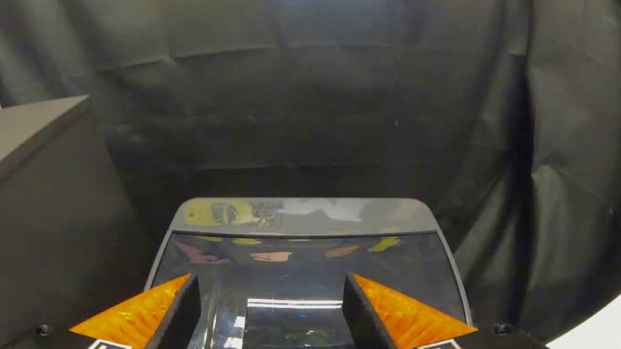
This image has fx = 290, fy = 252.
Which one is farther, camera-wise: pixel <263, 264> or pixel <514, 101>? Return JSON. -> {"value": "pixel <514, 101>"}
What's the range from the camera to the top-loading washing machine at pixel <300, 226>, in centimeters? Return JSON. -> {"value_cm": 38.1}
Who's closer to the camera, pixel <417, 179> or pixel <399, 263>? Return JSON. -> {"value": "pixel <399, 263>"}
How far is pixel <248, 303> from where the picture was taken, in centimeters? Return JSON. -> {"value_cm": 29.5}
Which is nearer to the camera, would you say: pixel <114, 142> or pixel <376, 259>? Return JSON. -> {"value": "pixel <376, 259>"}
